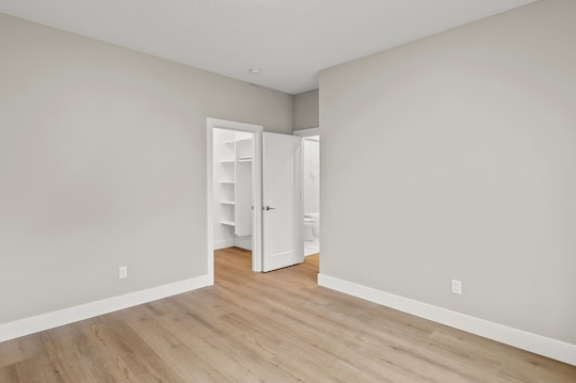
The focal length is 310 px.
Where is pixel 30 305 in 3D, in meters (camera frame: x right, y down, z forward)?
(-2.26, 1.00, 2.66)

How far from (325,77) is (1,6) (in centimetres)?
322

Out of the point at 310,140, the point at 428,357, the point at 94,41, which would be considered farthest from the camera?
the point at 310,140

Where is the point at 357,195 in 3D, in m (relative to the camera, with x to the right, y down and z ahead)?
(0.80, 0.04, 3.71)

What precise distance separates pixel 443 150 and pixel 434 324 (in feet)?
5.35

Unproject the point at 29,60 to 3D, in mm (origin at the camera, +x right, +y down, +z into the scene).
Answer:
(-2280, -1156, 2588)

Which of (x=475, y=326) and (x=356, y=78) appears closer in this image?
(x=475, y=326)

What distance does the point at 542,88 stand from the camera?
2532mm

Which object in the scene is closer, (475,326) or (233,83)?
(475,326)

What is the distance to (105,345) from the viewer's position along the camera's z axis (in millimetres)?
2537

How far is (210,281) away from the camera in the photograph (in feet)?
13.1

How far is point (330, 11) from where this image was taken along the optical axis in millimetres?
2568

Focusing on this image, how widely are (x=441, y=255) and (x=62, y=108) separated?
3822 millimetres

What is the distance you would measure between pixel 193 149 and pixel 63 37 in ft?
5.46

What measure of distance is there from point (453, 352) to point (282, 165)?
3.05 metres

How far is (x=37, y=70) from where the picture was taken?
263 cm

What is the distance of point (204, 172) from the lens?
3893mm

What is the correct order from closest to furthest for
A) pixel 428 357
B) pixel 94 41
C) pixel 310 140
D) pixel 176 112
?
pixel 428 357 → pixel 94 41 → pixel 176 112 → pixel 310 140

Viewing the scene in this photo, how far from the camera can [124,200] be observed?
323cm

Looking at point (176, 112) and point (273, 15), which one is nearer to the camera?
point (273, 15)

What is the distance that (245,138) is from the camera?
5.87 metres

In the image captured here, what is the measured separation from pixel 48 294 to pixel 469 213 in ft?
12.7

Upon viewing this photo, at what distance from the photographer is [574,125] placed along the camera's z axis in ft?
7.96
